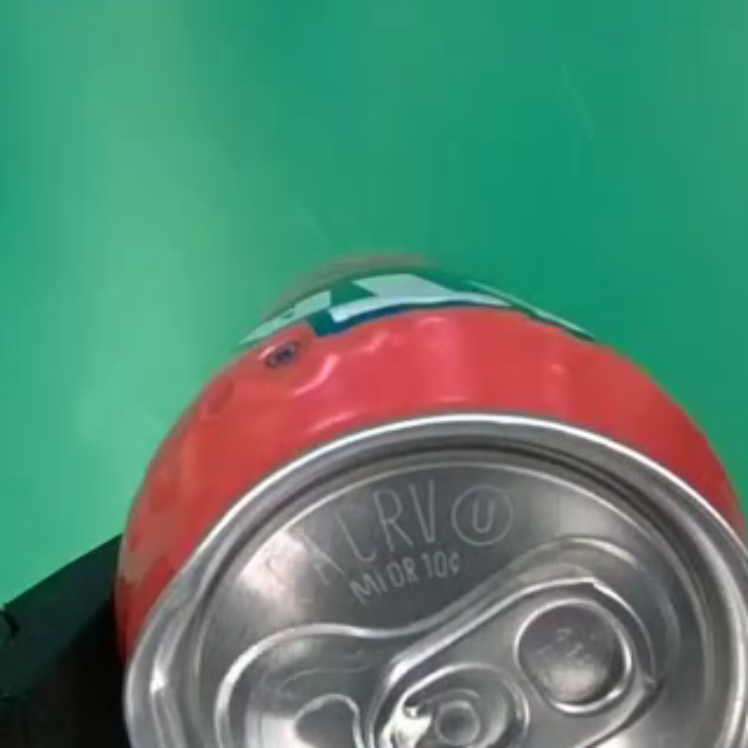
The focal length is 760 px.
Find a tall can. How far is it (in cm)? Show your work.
Position in the image: (449, 622)
Edge pixels: (125, 544), (742, 544)
Apparent span = 742 − 125 = 617 px
Real span ≈ 6.6 cm
Depth = focal length × real span ÷ apparent span = 760 × 6.6 ÷ 617 = 8.1 cm
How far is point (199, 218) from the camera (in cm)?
29.0
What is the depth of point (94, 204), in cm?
28.7
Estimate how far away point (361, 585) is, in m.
0.078
